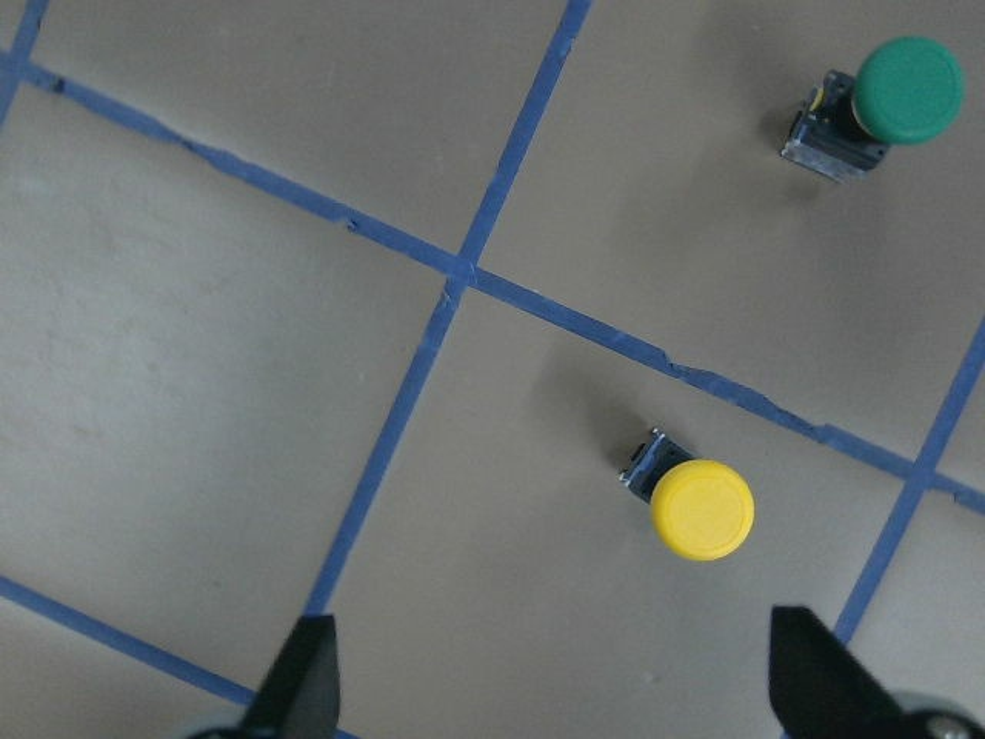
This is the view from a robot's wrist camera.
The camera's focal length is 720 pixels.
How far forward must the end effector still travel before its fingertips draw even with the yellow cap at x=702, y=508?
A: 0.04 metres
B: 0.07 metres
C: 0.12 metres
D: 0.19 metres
C
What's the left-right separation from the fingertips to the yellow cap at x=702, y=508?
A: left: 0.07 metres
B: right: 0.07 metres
B
